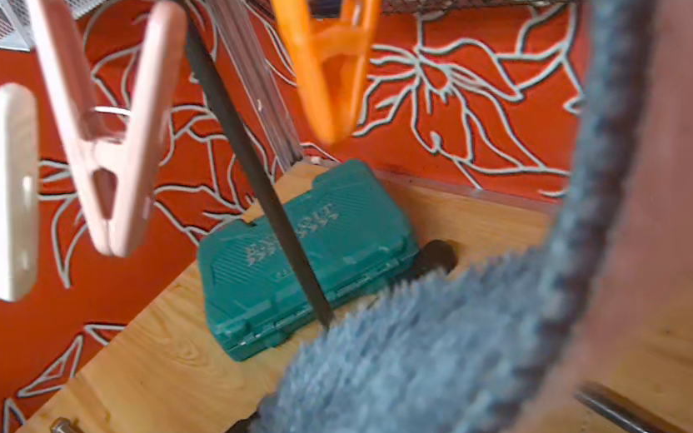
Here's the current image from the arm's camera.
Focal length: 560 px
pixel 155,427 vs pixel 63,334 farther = pixel 63,334
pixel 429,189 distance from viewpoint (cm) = 72.7
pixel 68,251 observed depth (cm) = 71.6
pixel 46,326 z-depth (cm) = 71.2
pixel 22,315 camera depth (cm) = 68.5
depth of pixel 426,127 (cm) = 72.0
